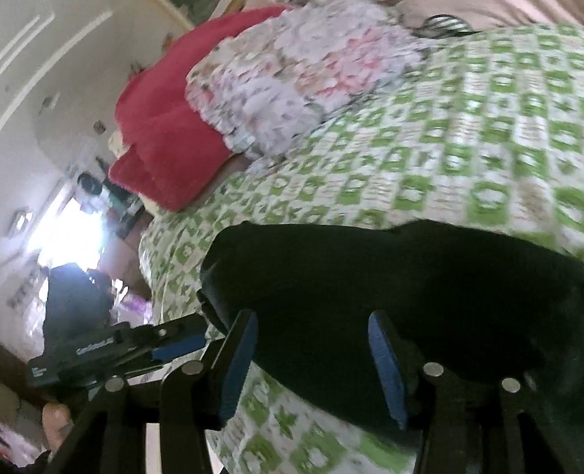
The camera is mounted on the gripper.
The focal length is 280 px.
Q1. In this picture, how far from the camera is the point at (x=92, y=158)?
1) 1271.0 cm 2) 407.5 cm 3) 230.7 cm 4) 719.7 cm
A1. 3) 230.7 cm

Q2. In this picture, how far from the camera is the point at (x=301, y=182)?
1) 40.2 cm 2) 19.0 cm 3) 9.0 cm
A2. 1) 40.2 cm

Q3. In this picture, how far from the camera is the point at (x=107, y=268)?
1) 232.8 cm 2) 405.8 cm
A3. 1) 232.8 cm

